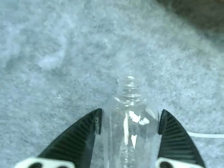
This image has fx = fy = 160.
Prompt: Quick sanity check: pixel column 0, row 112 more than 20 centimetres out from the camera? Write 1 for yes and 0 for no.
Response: 0

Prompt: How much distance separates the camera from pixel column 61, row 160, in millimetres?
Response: 78 millimetres.

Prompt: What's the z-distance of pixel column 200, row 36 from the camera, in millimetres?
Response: 112 millimetres.

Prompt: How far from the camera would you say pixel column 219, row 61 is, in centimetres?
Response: 11.8 centimetres.

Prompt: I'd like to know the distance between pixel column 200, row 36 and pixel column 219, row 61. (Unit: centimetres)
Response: 2.5 centimetres.

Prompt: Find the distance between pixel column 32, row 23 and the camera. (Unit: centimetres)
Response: 11.1 centimetres.

